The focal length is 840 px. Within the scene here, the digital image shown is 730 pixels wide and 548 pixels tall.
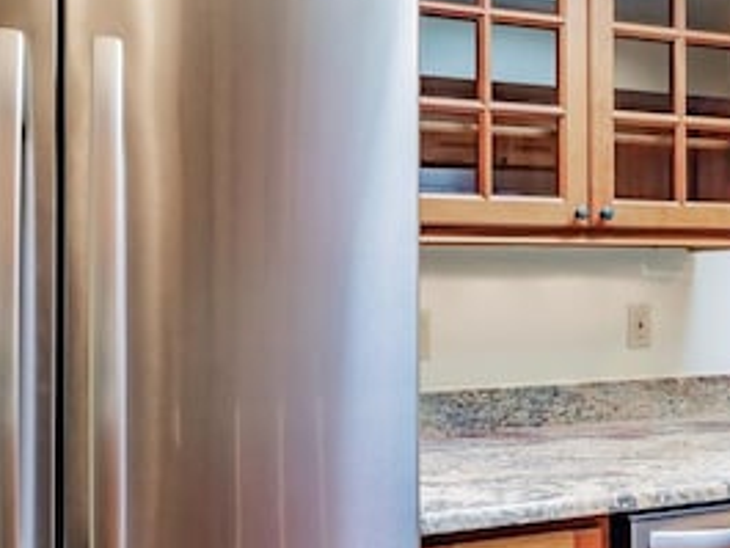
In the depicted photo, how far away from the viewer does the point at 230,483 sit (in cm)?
105

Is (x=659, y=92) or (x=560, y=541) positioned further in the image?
(x=659, y=92)

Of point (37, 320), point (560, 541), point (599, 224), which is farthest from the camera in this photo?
point (599, 224)

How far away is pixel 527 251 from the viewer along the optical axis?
6.79 feet

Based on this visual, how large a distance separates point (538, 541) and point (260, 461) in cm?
51

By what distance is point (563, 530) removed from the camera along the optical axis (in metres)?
1.30

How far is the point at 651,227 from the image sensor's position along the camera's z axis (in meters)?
1.84

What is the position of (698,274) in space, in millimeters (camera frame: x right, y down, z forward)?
(899, 1, 2172)

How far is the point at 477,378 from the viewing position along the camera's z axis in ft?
6.57

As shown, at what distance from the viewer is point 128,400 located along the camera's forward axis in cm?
102

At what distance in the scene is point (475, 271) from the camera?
2.03 meters

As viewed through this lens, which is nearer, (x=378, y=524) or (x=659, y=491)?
(x=378, y=524)

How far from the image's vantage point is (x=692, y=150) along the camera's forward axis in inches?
75.3

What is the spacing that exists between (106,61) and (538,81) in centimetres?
105

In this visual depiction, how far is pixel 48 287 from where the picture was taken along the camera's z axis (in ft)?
3.31

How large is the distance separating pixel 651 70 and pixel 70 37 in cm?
133

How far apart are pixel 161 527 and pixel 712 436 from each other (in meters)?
1.32

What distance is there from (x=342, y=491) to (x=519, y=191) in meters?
0.90

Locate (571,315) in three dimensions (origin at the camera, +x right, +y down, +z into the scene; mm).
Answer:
(531, 108, 2083)

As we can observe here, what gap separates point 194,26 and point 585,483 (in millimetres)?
928

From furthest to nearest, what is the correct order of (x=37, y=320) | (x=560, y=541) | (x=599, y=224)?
1. (x=599, y=224)
2. (x=560, y=541)
3. (x=37, y=320)

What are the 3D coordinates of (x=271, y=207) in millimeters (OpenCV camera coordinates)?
(-112, -79, 1097)

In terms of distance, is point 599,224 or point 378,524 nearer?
point 378,524
